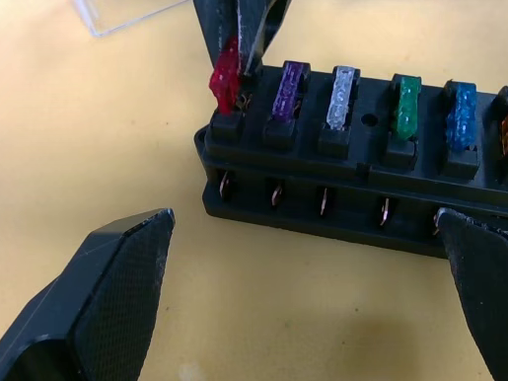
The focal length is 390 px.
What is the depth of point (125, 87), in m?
0.167
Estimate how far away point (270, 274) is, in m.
0.122
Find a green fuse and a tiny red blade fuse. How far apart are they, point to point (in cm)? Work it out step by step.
Green fuse: at (405, 113), depth: about 10.4 cm
Tiny red blade fuse: at (224, 85), depth: about 10.3 cm
Gap in the image plane: about 4.9 cm
Depth gap = 10.4 - 10.3 = 0.1 cm
Total distance = sqrt(gap in the image plane^2 + depth gap^2) = sqrt(4.9^2 + 0.1^2) = 4.9 cm
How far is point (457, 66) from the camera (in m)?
0.161
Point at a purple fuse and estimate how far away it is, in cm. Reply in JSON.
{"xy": [290, 93], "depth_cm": 10.8}
